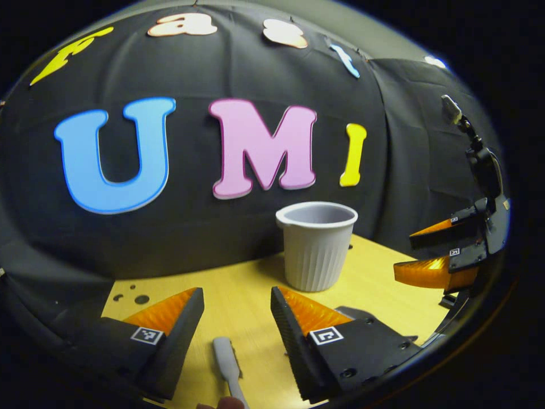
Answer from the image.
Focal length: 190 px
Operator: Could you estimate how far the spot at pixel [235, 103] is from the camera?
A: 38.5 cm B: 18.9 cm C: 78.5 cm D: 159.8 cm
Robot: A
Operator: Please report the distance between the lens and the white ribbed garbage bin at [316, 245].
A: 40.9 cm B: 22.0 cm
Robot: A
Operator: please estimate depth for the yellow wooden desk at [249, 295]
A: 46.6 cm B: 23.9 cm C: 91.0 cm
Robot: A
